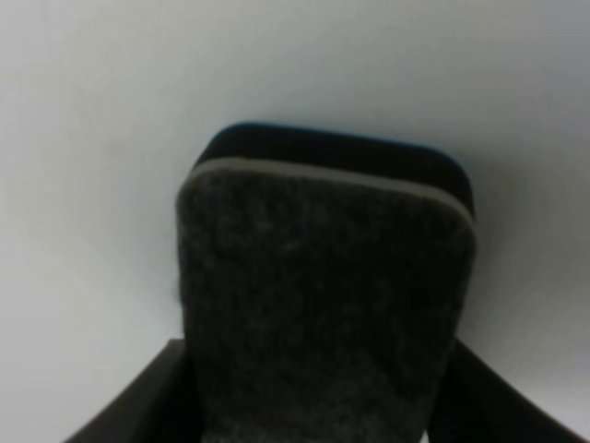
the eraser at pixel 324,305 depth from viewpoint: 94 mm
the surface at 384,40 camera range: 88 mm
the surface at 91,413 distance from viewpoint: 99 mm
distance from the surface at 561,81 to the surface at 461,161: 20 mm
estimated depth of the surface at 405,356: 97 mm
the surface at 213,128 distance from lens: 101 mm
